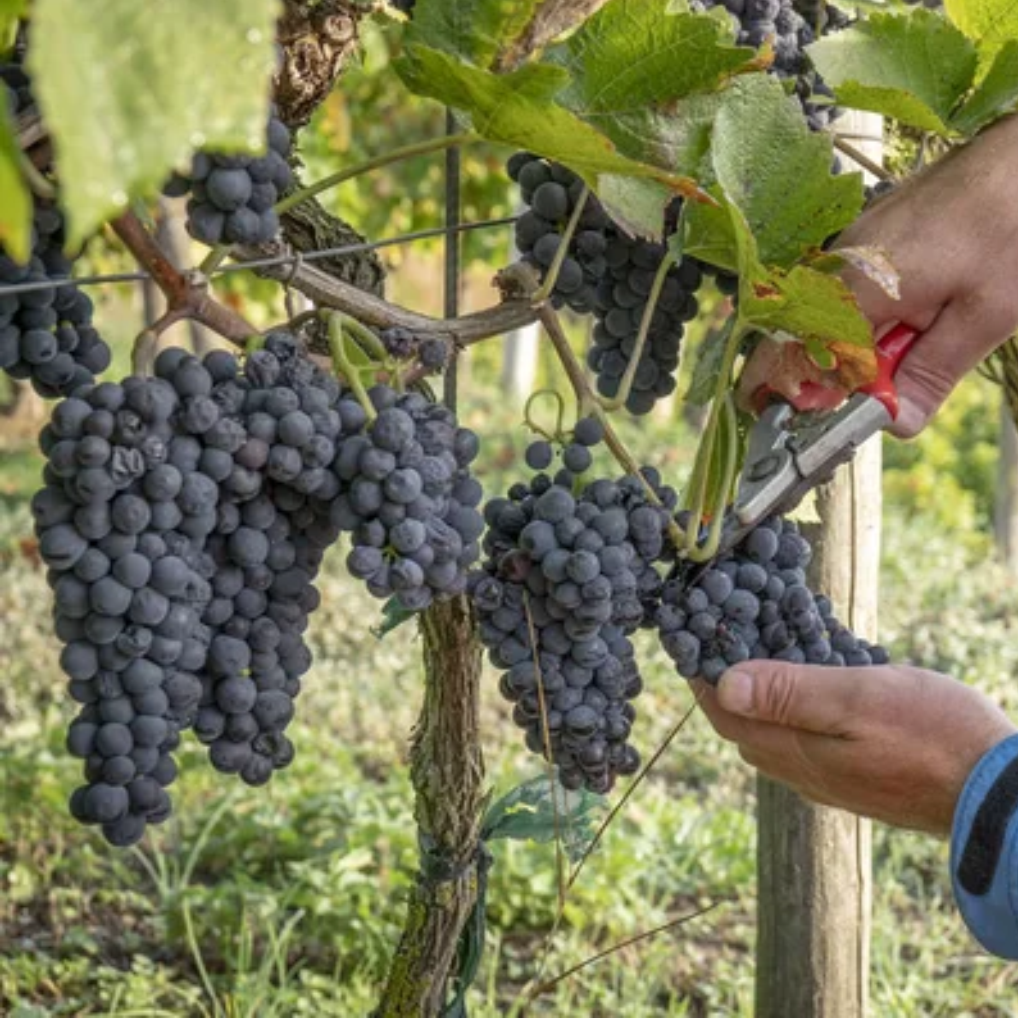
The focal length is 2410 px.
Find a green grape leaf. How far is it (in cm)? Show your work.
Position in the image: (524, 114)
Edges: (401, 57), (698, 193)
Apparent size = sqrt((698 - 401)^2 + (193 - 57)^2) = 327 px
True size: about 12.5 cm
Depth = focal length * true size / apparent size = 2410 * 12.5 / 327 = 92.1 cm
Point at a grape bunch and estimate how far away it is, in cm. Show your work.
Position in the image: (124, 588)
Edges: (124, 383), (129, 839)
Apparent size = sqrt((129 - 124)^2 + (839 - 383)^2) = 456 px
True size: about 16.9 cm
Depth = focal length * true size / apparent size = 2410 * 16.9 / 456 = 89.3 cm
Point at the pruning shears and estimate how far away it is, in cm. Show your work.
Position in the image: (811, 442)
Edges: (721, 532), (916, 339)
Apparent size = sqrt((916 - 721)^2 + (532 - 339)^2) = 274 px
True size: about 12.0 cm
Depth = focal length * true size / apparent size = 2410 * 12.0 / 274 = 105.5 cm
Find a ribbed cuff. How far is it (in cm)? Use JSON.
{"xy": [1014, 824], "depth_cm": 99.9}
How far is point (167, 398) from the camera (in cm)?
88.7
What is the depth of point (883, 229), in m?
1.06
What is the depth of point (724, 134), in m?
0.98
